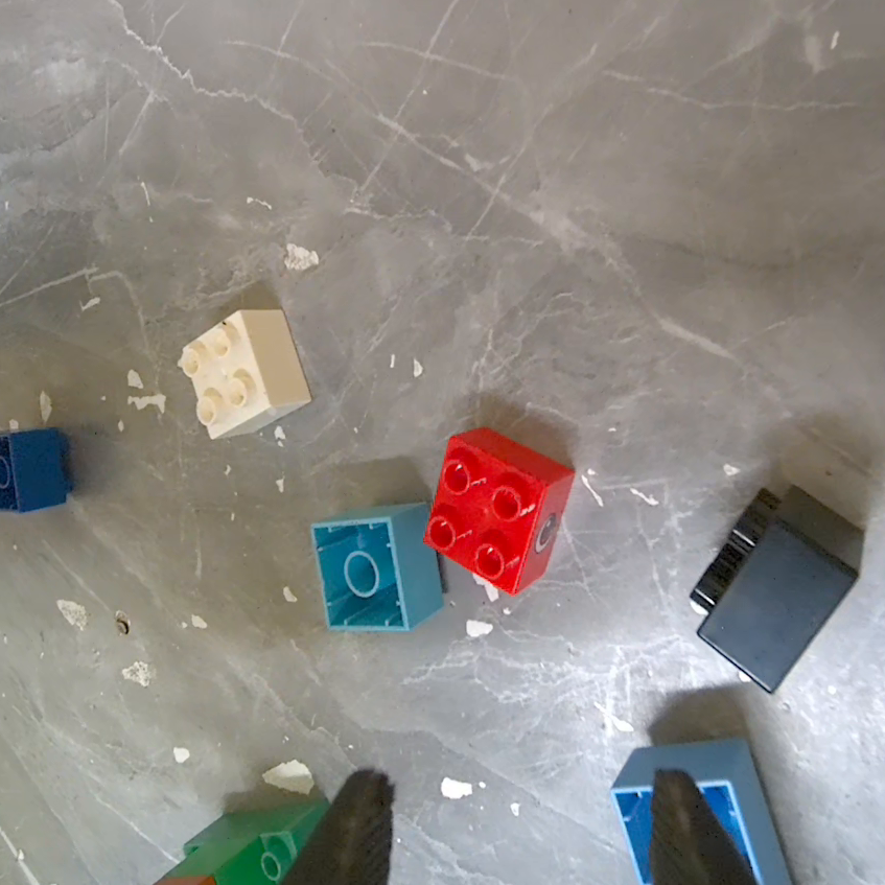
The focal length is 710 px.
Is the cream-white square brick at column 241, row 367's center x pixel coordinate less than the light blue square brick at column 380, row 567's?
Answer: yes
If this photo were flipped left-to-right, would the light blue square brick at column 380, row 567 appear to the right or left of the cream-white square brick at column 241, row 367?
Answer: left
